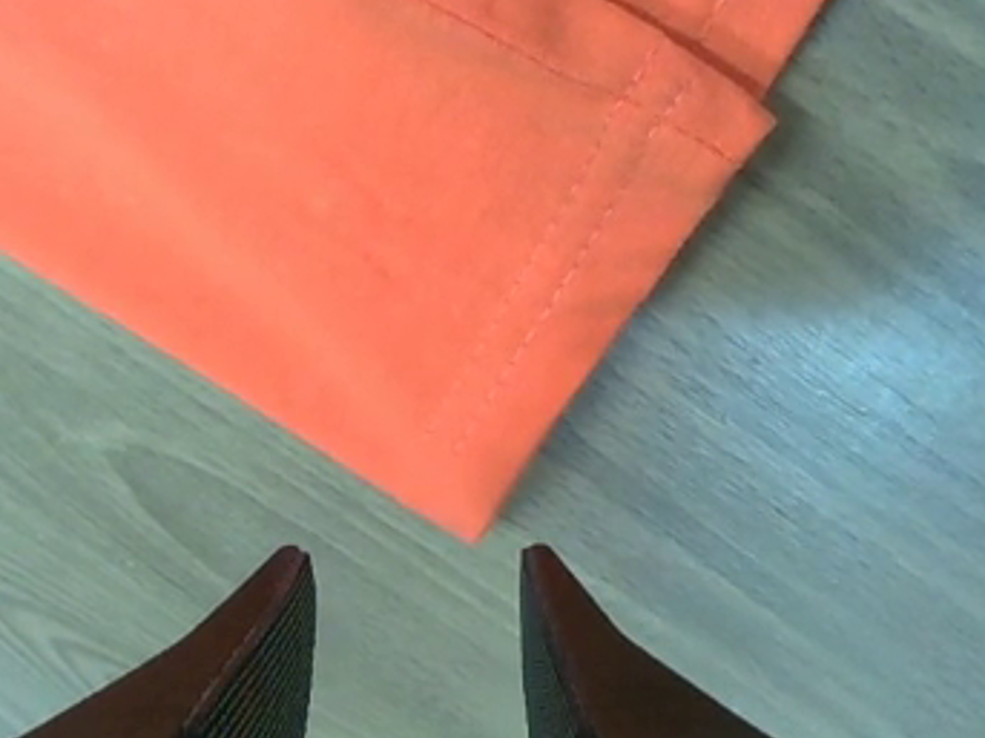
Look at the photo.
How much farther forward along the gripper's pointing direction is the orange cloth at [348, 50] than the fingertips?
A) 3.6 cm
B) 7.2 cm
B
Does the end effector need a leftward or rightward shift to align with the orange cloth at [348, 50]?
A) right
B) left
B
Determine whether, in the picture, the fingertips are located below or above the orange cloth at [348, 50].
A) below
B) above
A
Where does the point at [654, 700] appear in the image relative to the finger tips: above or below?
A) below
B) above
A
